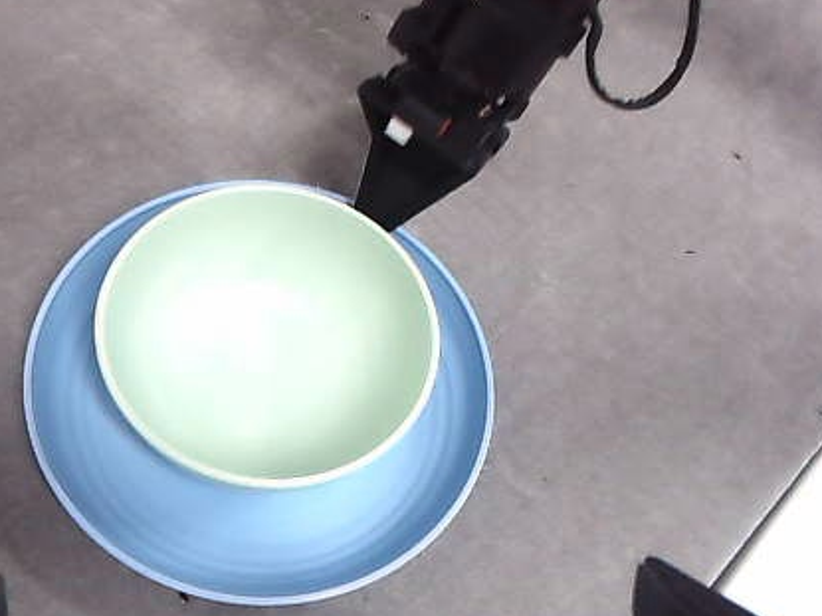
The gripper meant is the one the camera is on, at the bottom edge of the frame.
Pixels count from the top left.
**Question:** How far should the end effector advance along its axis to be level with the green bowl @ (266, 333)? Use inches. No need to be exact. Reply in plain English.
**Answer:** Measured along the approach axis, the fingertips are short of the green bowl by 11 in.

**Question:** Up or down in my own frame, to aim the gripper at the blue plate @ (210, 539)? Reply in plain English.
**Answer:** In the end effector's frame, the vertical direction toward the blue plate @ (210, 539) is down.

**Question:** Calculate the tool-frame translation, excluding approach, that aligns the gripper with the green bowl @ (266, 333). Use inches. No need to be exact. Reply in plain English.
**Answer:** The sideways and vertical offset from the gripper's axis to the green bowl @ (266, 333) is 1 in left and 2 in down.

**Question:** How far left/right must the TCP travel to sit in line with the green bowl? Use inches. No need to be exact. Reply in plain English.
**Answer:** Centering the tool tip on the green bowl calls for a sideways translation of 1 in left.

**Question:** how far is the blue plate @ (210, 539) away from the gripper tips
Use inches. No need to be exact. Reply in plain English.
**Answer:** Distance from the claw tips to the blue plate is estimated at 10 in.

